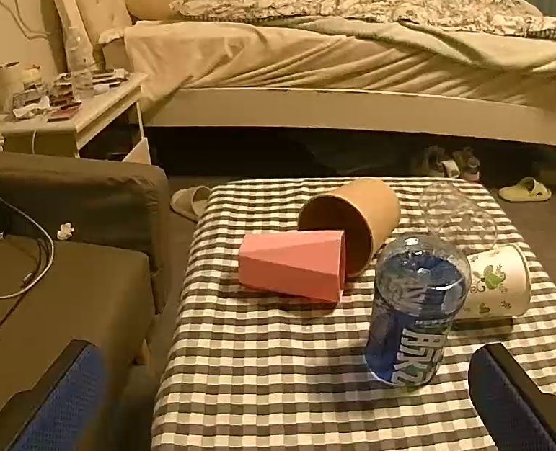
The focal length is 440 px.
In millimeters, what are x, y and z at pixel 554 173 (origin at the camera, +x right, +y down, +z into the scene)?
(1197, -221, 1649)

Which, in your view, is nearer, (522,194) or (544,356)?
(544,356)

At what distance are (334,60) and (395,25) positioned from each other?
24.9 cm

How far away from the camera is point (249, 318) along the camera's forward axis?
0.407 metres

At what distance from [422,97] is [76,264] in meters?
1.187

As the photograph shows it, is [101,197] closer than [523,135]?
Yes

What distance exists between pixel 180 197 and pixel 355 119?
0.673 metres

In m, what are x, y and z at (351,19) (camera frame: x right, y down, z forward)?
(0.251, -0.711, 1.398)

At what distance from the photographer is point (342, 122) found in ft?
4.872

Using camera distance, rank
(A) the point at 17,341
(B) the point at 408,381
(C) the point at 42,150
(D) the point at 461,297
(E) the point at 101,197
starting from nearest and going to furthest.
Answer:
1. (D) the point at 461,297
2. (B) the point at 408,381
3. (A) the point at 17,341
4. (E) the point at 101,197
5. (C) the point at 42,150

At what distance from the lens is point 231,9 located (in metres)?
1.449

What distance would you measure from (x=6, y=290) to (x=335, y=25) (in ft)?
4.114

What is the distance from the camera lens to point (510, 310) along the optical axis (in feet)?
1.189

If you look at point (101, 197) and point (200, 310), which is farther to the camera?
point (101, 197)

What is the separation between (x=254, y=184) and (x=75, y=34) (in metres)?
1.156

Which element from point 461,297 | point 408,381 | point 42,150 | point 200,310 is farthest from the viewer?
point 42,150

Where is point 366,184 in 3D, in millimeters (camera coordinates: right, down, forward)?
(93, -43, 459)

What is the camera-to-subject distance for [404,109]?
1436mm

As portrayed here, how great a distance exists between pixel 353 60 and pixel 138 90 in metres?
0.722

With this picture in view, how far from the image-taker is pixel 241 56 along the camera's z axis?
1.421 m

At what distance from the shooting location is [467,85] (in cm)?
136.9

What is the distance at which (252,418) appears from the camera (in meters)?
0.316

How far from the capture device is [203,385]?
341 mm
